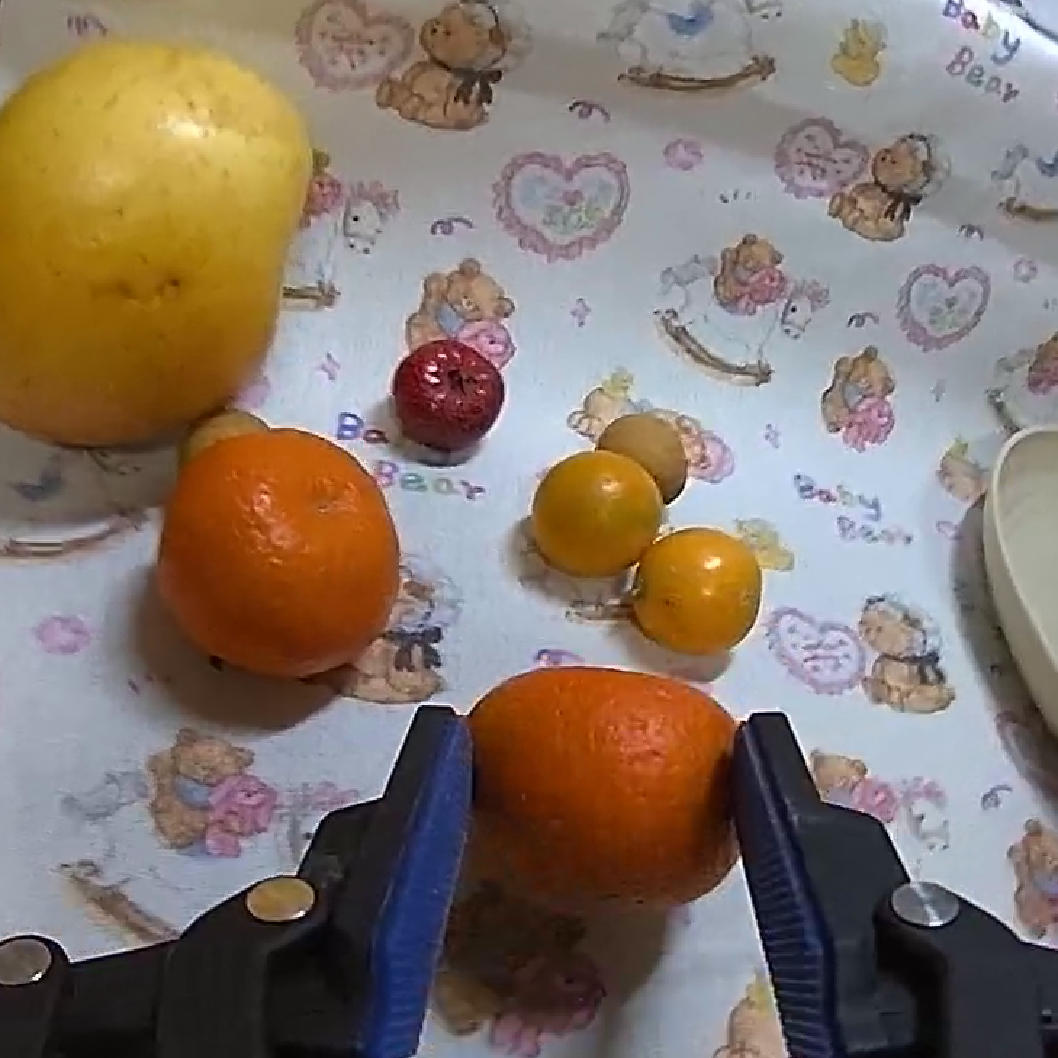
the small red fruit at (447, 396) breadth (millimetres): 28
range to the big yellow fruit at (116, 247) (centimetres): 13.5
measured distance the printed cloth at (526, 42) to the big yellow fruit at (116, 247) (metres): 0.114
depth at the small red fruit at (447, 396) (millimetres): 210
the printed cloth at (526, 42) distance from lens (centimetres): 19.7
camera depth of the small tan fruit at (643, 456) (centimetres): 21.7
